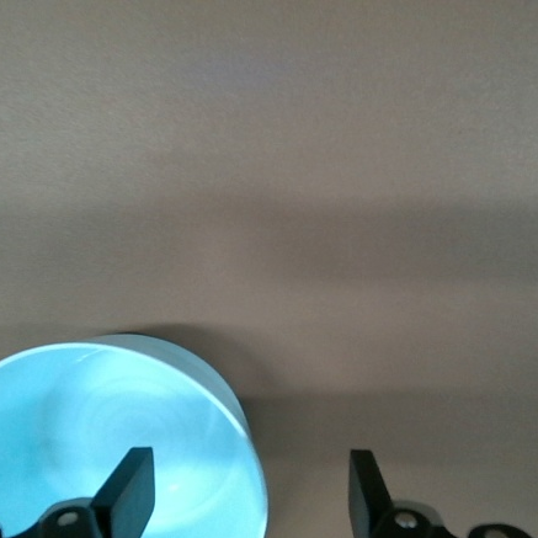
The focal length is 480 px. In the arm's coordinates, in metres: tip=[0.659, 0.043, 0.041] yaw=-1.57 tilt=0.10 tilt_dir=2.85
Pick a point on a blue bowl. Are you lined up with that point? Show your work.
Blue bowl: at (32, 436)
Where the gripper would land: (254, 470)
Gap right in the picture ≈ -0.098 m
Gap up in the picture ≈ -0.006 m (measured parallel to the ground, though from here the point appears above the landing spot)
Picture right, in the arm's axes = (cos(yaw), sin(yaw)) = (cos(-1.57), sin(-1.57)) = (0.001, -1.000)
Picture up, in the arm's axes = (-sin(yaw), cos(yaw)) = (1.000, 0.001)
Move = gap right × picture right + gap up × picture up = -0.098 × (0.001, -1.000) + (-0.006) × (1.000, 0.001) = (-0.006, 0.098) m
Goal = tip + move = (0.659, 0.043) + (-0.006, 0.098) = (0.653, 0.141) m
Distance to move = √((-0.006)² + 0.098²) = 0.098 m
Lined up (within 0.02 m)? 0.098 ≥ 0.02, so no
